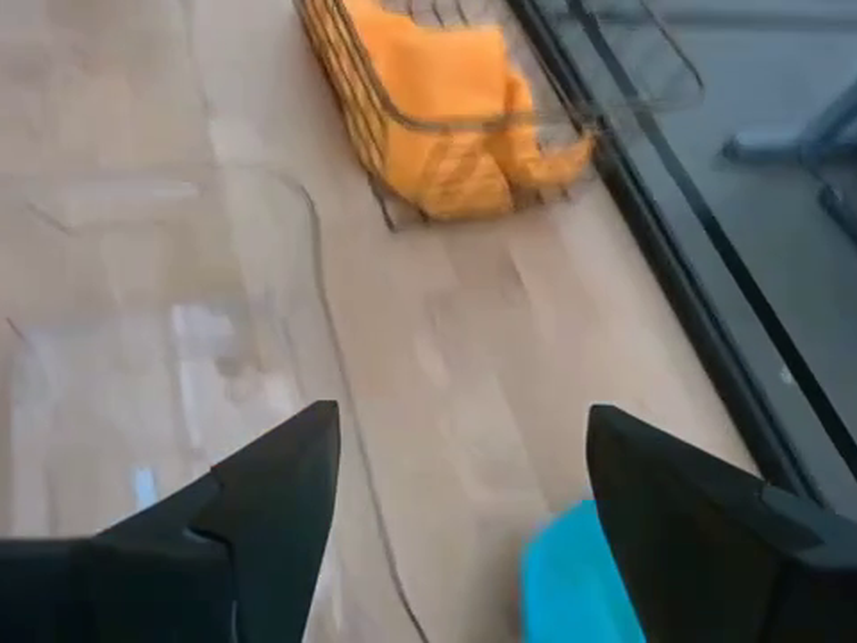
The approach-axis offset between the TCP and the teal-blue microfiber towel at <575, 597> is 12 cm.
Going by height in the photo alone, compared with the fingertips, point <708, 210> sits higher.
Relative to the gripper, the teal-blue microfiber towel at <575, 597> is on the right.
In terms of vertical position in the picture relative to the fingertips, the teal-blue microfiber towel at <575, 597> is further down.
